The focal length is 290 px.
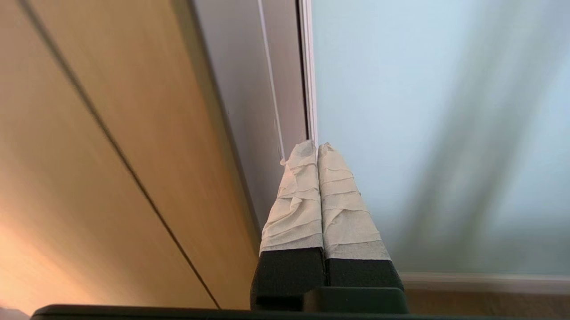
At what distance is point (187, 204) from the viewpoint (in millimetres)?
537

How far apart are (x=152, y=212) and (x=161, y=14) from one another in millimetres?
377

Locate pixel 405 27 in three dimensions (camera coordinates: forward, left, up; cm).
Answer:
(44.6, -18.0, 20.7)

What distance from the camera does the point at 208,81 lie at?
39.7 cm

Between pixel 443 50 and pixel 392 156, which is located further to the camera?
pixel 392 156

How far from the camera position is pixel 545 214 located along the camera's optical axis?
68.9 cm

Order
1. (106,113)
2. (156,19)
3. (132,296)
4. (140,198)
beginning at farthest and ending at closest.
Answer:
(132,296)
(140,198)
(106,113)
(156,19)

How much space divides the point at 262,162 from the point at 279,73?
0.638ft

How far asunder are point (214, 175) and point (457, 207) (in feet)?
1.89

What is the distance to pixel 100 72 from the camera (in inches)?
14.73

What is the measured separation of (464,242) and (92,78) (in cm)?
90.0

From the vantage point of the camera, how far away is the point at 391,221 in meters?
0.75

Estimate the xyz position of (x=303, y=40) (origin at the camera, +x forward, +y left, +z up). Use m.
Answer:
(0.466, -0.025, 0.197)

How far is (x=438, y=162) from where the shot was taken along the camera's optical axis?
610 millimetres

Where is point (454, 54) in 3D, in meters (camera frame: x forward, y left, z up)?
(0.465, -0.267, 0.173)

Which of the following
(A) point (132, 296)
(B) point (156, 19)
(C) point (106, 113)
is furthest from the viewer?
(A) point (132, 296)

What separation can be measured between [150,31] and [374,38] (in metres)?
0.32

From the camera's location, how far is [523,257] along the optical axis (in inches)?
32.02

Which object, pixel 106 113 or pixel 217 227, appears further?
pixel 217 227

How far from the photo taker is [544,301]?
895mm

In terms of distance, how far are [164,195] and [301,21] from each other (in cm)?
37.9

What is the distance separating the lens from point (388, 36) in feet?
1.50

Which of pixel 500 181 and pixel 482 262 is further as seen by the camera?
pixel 482 262
